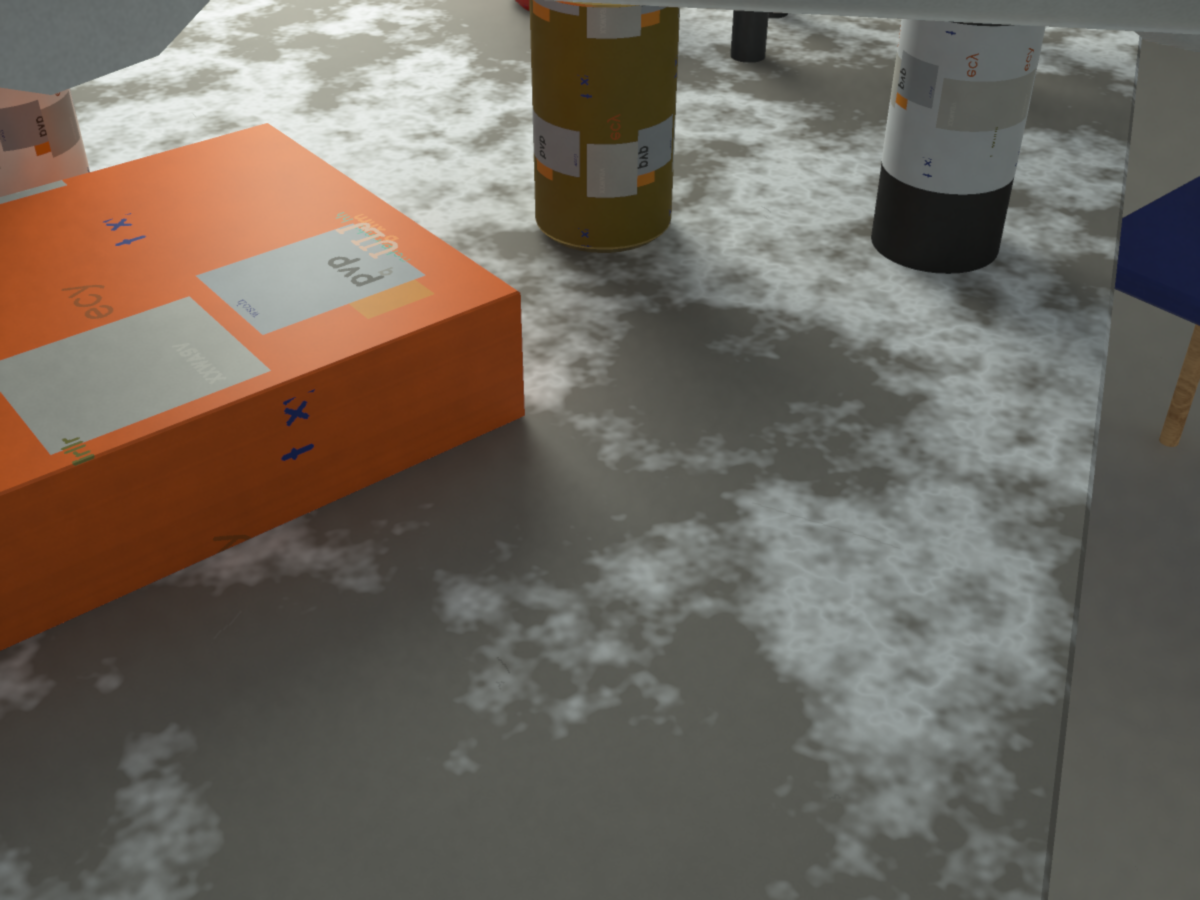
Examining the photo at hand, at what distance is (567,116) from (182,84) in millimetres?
316

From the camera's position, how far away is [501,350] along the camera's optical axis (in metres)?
0.499

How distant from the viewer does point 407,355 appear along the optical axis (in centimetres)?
47.1

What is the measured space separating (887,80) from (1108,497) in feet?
4.202

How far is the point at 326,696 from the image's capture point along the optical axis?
40.8 centimetres

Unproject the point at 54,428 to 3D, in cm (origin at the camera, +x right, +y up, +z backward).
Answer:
(-17.1, 0.7, -42.1)

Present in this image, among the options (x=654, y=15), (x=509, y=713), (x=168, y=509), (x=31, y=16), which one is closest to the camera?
(x=31, y=16)

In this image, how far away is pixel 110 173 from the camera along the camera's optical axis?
0.567 meters

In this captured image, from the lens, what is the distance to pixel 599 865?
360 mm

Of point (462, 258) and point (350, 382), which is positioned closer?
point (350, 382)

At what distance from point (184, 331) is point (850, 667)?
9.95 inches

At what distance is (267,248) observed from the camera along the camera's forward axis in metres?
0.515

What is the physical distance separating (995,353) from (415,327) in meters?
0.249

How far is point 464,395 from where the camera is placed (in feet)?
1.634

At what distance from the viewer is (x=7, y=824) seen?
370 millimetres

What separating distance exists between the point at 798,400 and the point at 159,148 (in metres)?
0.393

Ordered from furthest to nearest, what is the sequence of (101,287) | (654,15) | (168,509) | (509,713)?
(654,15) → (101,287) → (168,509) → (509,713)

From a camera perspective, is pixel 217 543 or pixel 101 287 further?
pixel 101 287

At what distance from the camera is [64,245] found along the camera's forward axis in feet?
1.695

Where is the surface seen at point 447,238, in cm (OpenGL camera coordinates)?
(-7.3, 10.1, -64.2)

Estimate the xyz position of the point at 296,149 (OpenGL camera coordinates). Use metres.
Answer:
(-0.133, 0.131, -0.587)

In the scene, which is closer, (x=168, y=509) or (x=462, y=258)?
(x=168, y=509)

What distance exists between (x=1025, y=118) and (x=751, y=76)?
0.828ft
